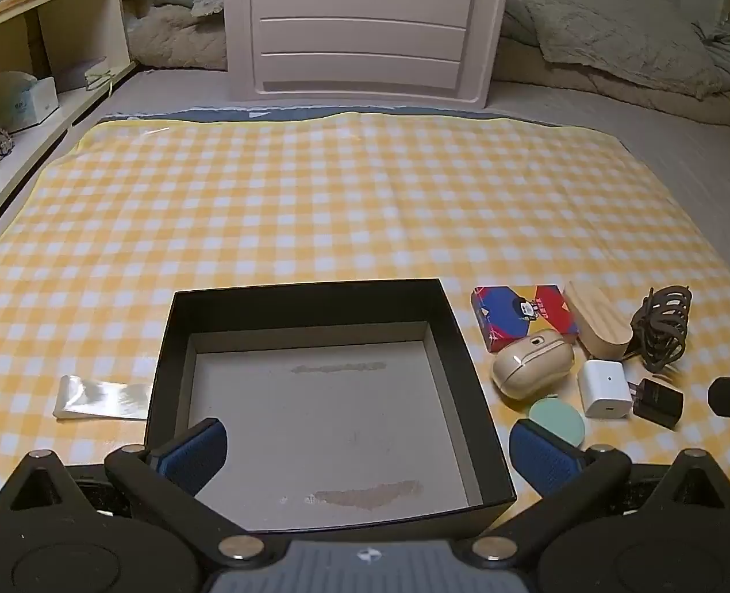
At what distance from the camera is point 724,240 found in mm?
538

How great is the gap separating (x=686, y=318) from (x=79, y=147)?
32.89 inches

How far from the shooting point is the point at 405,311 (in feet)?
1.12

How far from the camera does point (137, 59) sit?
0.86 meters

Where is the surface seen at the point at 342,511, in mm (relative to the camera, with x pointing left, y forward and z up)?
(15, 253, -139)

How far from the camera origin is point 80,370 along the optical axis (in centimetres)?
30.5

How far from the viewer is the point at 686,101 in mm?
931

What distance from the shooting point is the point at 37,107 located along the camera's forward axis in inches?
24.03

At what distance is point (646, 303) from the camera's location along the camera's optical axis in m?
0.35

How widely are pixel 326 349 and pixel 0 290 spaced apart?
1.219 ft

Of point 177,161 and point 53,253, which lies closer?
point 53,253

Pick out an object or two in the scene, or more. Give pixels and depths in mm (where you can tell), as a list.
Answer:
- clear plastic wrapper (101, 396)
- white panel (369, 0): 649 mm
- tan case (532, 362): 311 mm
- empty black box (311, 299): 324 mm

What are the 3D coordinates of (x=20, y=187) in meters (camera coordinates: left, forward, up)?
(0.559, 0.517, 0.188)

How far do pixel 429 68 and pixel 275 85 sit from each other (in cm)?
30.6

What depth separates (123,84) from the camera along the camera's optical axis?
82.8 centimetres

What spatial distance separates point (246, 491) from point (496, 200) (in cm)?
44.3

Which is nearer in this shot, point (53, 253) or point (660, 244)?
point (53, 253)

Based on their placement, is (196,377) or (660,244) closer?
(196,377)
